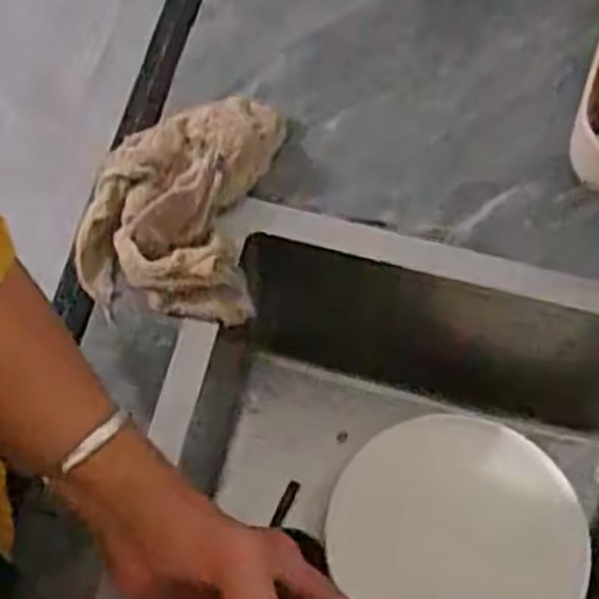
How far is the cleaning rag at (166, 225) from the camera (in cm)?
57.5
